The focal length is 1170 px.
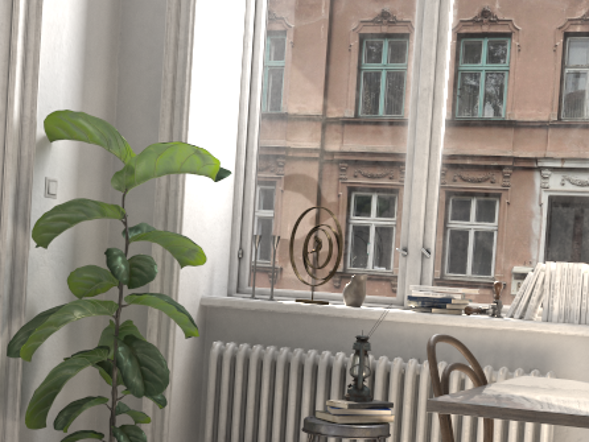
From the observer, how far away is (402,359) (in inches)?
187

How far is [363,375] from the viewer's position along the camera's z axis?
14.6 feet

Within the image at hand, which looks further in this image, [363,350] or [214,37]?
[214,37]

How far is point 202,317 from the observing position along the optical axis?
5.23m

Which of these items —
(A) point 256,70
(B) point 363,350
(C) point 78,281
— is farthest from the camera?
(A) point 256,70

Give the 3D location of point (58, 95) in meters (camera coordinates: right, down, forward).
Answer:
(-0.94, -0.50, 4.83)

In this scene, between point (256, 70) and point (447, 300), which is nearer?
point (447, 300)

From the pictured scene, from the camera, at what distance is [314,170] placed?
5.36m

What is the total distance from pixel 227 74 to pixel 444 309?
1.48 m

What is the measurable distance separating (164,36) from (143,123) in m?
0.38

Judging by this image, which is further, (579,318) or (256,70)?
(256,70)

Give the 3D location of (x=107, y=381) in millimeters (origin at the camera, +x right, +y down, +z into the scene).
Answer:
(-764, 661, 4821)

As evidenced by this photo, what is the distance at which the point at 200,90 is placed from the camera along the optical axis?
202 inches

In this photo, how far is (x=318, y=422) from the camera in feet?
14.1

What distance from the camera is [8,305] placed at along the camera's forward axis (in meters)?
4.55

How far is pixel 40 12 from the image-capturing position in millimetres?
4629

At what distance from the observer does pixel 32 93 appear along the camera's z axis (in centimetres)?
461

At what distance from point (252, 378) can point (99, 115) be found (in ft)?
4.24

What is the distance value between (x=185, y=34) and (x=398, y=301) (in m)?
1.46

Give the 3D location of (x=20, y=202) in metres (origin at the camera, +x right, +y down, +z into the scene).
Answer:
(-1.04, -0.07, 4.58)

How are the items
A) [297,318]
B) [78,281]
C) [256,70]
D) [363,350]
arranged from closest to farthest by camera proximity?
[363,350], [78,281], [297,318], [256,70]

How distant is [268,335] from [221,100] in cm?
107

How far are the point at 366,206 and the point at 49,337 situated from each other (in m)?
1.49
